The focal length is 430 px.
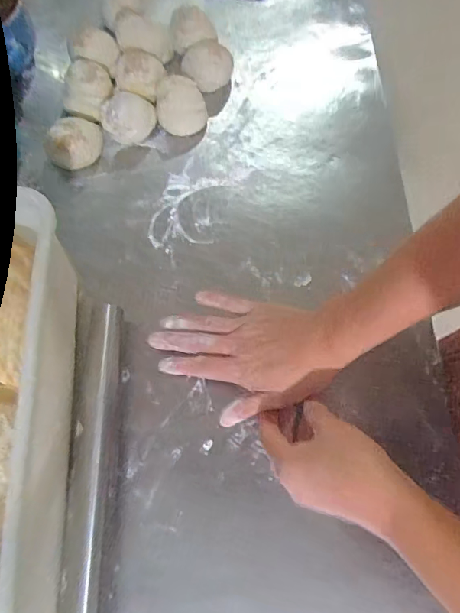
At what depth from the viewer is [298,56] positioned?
0.60 metres

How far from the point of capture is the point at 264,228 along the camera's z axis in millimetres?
482

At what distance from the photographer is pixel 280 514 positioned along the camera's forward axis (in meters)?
0.38

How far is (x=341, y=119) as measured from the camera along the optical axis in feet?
1.78

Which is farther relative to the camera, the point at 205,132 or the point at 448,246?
the point at 205,132

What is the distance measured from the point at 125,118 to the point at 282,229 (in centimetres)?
21.6

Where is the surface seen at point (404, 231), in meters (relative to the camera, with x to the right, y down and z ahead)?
(0.188, -0.080, 0.465)

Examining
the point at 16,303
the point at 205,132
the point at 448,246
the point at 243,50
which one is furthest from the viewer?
the point at 243,50

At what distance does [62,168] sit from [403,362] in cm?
43.2

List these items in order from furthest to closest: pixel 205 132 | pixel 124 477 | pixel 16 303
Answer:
pixel 205 132 > pixel 124 477 > pixel 16 303

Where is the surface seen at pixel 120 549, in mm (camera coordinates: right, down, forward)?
(-91, 202, 360)

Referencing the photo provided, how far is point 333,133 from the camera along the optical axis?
531 millimetres

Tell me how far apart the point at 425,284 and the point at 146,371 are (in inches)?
10.33

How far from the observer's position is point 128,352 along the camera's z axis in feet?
1.42

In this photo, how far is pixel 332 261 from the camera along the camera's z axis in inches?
18.26

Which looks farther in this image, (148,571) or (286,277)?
(286,277)

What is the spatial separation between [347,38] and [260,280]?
1.370 feet

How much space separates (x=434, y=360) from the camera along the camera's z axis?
42.3 centimetres

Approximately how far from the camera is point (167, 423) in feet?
1.32

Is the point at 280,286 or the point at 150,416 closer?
the point at 150,416

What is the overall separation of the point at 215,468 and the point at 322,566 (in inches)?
4.69

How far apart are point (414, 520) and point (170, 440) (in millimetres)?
213

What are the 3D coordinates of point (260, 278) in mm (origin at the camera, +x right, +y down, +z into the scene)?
(32, -30, 457)
